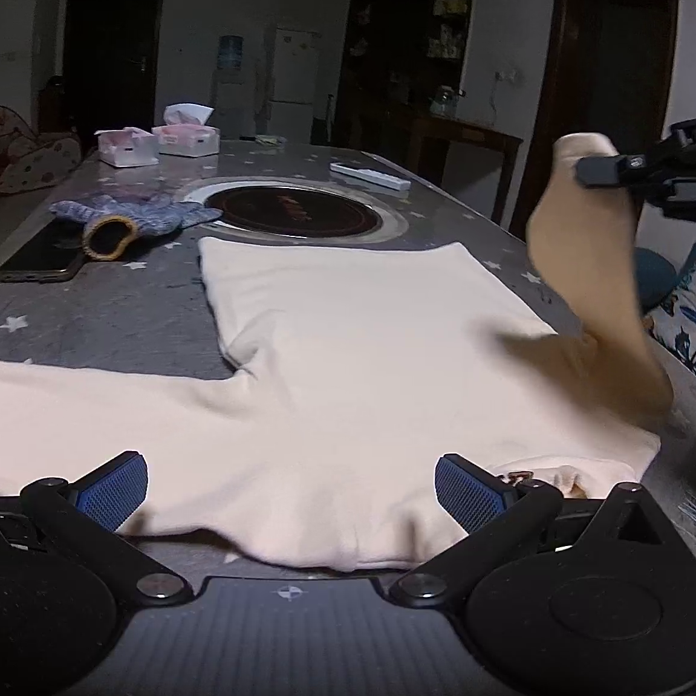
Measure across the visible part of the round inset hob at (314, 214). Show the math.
Physical size ≈ 23.4 cm
Opposite edges: (206, 202), (380, 222)
Size in pixels = √((380 - 206)² + (222 - 202)²) = 175 px
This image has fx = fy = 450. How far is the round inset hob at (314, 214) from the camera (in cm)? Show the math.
Depth = focal length · physical size / size in pixels = 450 · 23.4 / 175 = 60.2 cm
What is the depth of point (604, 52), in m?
1.598
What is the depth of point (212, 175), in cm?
70.4
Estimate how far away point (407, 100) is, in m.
3.413
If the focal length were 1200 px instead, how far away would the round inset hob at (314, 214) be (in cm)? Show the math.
Depth = focal length · physical size / size in pixels = 1200 · 23.4 / 175 = 160.5 cm
